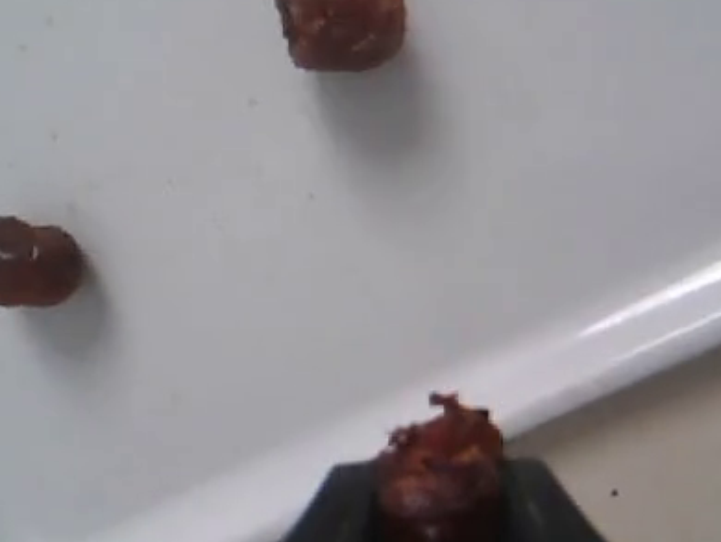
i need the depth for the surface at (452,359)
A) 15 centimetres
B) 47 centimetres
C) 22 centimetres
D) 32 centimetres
C
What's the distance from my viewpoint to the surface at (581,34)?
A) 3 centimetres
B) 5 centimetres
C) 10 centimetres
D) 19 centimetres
D
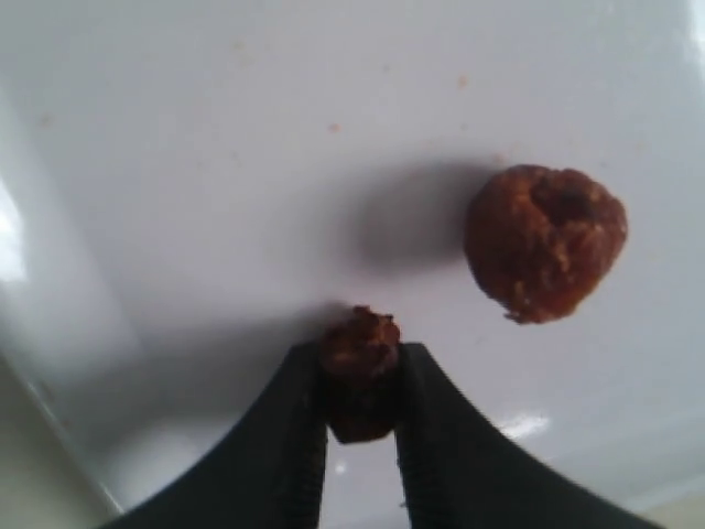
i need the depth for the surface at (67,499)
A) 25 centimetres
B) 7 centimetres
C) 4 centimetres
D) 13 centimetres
D
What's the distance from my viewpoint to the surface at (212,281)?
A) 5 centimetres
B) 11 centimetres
B
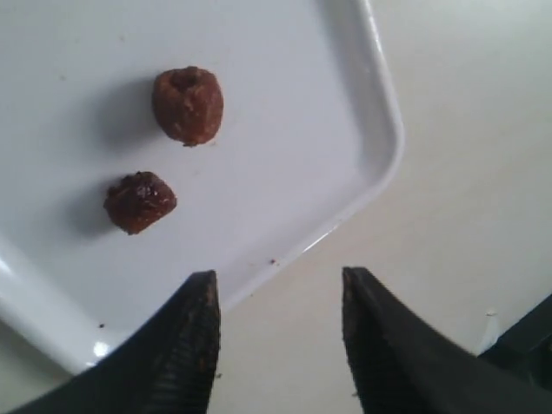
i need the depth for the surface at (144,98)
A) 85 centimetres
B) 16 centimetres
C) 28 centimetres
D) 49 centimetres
B
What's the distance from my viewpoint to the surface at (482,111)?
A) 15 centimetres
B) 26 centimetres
B
